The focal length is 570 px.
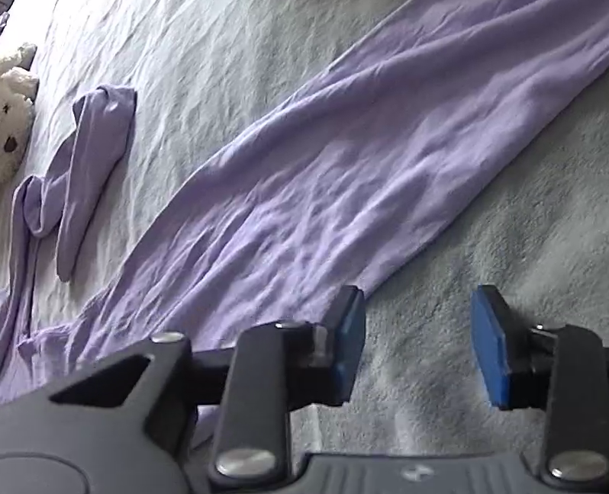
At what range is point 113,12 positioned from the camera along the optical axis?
53.8cm

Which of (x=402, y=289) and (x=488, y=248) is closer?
(x=488, y=248)

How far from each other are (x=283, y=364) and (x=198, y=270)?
190mm

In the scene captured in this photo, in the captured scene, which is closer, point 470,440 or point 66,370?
point 470,440

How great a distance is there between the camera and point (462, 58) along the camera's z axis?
17.9cm

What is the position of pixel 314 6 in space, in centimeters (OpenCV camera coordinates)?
(0.2, -11.7, 26.1)

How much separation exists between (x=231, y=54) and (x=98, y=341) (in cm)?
19.2

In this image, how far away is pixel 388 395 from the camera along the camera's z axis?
176mm

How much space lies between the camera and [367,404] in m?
0.181

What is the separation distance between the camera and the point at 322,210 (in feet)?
0.710

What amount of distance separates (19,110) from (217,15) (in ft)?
1.460

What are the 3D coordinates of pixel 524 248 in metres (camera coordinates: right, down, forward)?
(0.062, 0.001, 0.152)

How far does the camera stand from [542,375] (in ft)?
0.286

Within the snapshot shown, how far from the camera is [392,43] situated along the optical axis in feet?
0.692

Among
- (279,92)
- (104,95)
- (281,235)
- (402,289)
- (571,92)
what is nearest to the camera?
(571,92)

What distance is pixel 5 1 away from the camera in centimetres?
229.8

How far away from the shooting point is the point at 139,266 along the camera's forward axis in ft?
1.035

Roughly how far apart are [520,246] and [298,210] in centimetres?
9.9

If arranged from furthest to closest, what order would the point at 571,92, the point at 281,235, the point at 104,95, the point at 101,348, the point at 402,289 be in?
1. the point at 104,95
2. the point at 101,348
3. the point at 281,235
4. the point at 402,289
5. the point at 571,92

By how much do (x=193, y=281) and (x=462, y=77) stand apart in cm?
15.9

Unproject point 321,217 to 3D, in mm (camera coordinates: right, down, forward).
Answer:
(6, -11, 215)

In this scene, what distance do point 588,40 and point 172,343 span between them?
0.469 ft

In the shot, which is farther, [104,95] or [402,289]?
[104,95]
